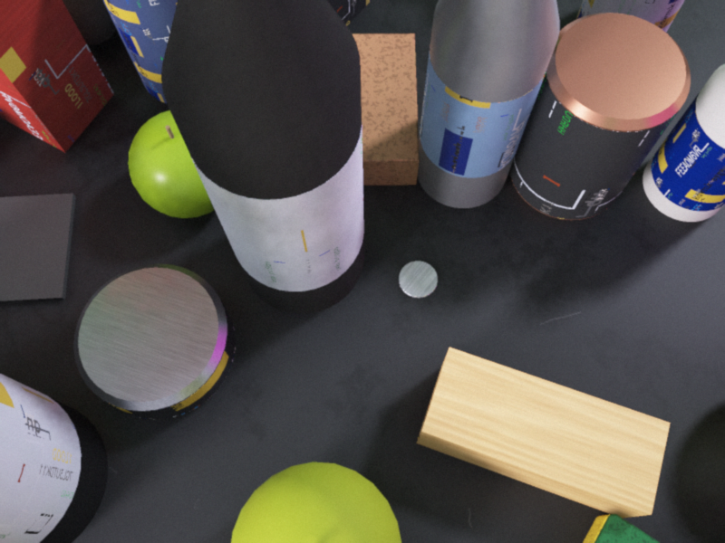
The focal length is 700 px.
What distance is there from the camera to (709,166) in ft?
1.286

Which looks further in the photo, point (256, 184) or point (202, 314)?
point (202, 314)

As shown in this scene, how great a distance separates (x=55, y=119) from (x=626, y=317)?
0.376 meters

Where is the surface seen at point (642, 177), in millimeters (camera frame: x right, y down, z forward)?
(183, -61, 459)

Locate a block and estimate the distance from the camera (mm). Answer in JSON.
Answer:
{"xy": [546, 434], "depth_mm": 357}

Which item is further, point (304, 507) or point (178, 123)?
point (304, 507)

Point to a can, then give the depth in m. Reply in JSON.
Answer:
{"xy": [598, 113], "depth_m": 0.348}

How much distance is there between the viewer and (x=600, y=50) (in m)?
0.362

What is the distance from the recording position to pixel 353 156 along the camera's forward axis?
29.8 centimetres

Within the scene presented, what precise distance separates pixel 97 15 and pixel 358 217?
0.254 metres

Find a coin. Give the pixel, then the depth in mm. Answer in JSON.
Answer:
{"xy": [418, 279], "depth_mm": 432}

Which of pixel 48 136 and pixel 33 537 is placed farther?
pixel 48 136

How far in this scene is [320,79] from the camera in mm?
245

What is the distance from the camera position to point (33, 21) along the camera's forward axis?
1.284ft

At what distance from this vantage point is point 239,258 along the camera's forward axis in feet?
1.248

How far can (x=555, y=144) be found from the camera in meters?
0.383

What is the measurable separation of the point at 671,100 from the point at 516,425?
181mm

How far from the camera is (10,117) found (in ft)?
1.527

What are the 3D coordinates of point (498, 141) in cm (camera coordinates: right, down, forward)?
(7.4, -7.0, 38.1)

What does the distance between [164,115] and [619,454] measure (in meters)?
0.313
